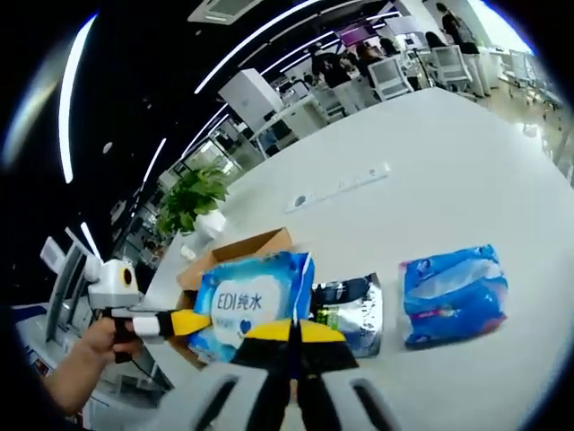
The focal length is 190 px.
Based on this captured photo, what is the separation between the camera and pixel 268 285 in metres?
0.149

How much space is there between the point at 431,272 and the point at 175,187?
77.9cm

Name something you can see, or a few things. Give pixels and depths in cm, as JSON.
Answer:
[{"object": "tabletop", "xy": [430, 189], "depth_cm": 27.5}]

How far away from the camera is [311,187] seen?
0.534 metres

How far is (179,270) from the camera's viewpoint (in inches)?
34.05

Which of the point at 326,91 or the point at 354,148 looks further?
the point at 326,91

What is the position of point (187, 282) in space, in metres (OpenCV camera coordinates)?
(-0.300, 0.143, 0.456)

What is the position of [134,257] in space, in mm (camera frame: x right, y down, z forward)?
(-5345, 867, 4590)

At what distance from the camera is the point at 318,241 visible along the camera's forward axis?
37.7cm

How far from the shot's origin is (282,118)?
2.802 metres

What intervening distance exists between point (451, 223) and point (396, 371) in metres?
0.222

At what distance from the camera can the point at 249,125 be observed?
16.597ft

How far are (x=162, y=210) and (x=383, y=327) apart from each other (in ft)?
2.450

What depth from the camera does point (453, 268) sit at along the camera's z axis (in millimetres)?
135

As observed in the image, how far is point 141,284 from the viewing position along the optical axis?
6.323 ft

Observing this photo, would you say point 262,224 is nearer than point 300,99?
Yes

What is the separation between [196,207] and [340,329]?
2.089 feet
